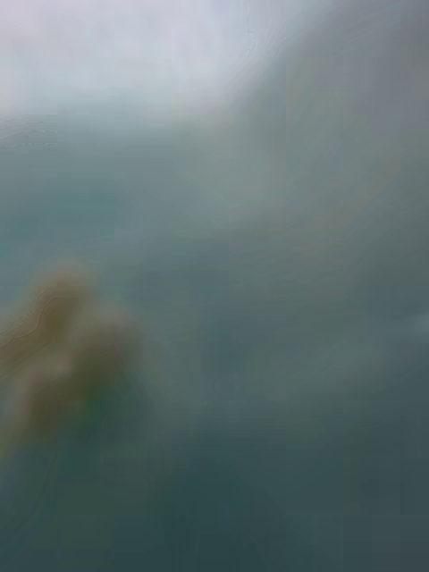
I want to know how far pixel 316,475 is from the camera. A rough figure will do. 11 cm.
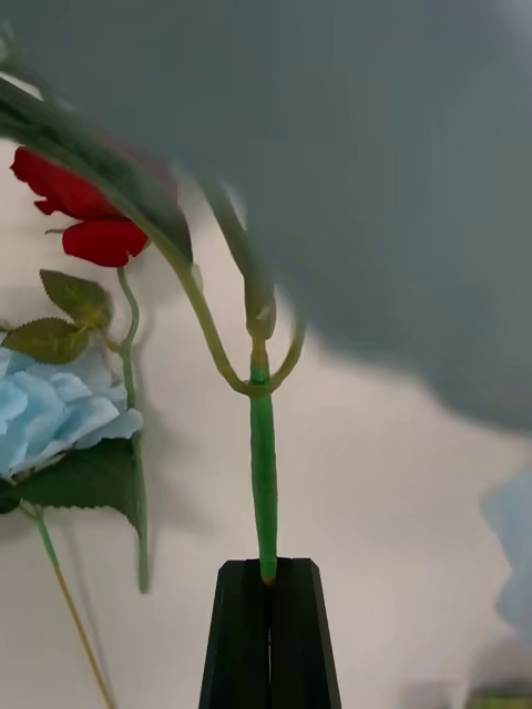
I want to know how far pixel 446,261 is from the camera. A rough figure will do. 22 cm.
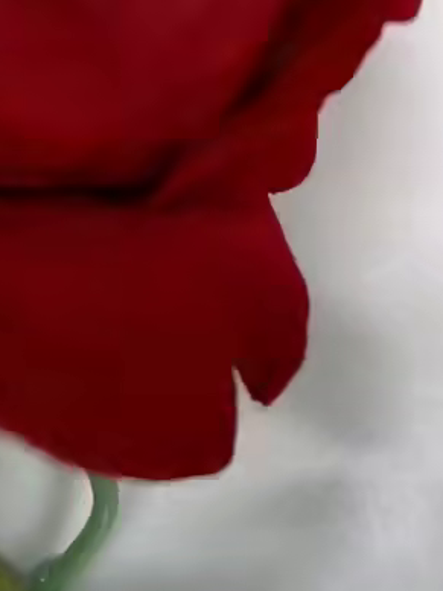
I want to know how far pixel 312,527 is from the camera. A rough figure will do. 13 cm.
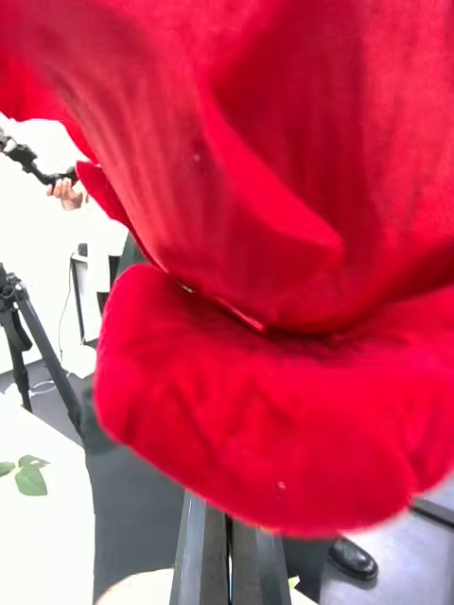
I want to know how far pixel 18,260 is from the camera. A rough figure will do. 226 cm.
